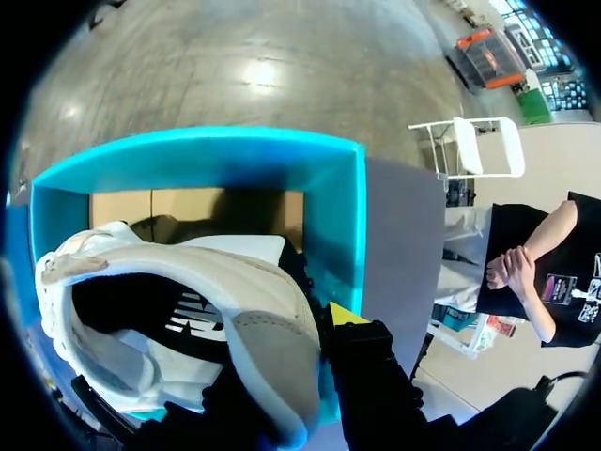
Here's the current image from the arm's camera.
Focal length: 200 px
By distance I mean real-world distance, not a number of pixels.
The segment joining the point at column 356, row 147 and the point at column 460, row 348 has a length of 133.7 centimeters.
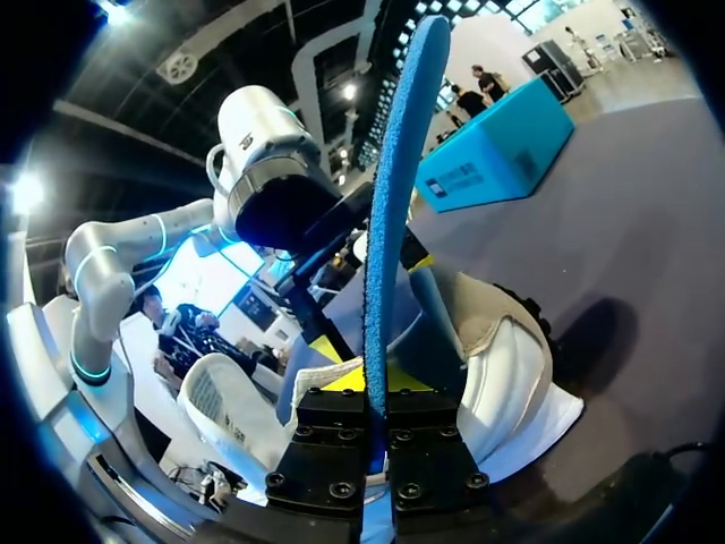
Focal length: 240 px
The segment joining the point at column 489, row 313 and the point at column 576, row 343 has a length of 10.4 centimeters.
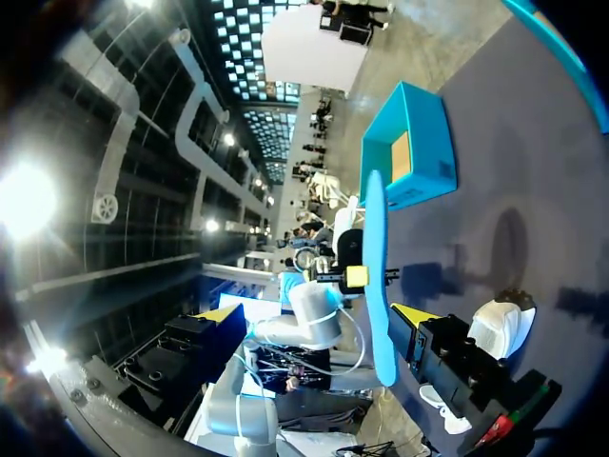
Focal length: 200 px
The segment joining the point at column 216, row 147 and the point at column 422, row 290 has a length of 706.1 centimeters.
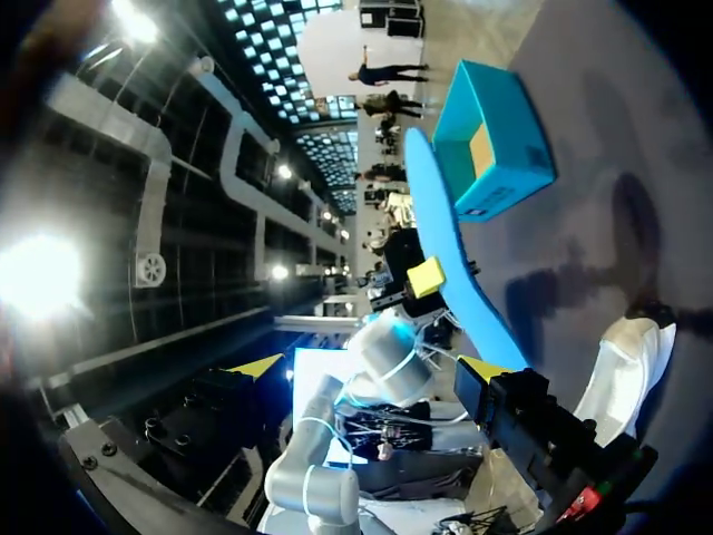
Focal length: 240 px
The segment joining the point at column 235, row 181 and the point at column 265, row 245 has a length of 210.9 centimeters.
